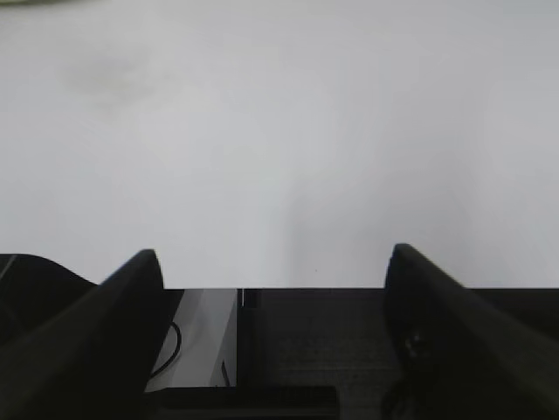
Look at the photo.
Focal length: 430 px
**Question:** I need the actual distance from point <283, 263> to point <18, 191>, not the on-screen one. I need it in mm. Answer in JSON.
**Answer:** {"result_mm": 171}

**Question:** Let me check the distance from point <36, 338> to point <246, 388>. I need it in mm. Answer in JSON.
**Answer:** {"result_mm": 224}

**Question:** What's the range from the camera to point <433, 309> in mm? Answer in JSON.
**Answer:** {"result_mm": 89}

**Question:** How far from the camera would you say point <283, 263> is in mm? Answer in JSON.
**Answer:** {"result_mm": 279}

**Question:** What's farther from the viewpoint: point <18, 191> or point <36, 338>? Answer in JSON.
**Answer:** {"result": "point <18, 191>"}

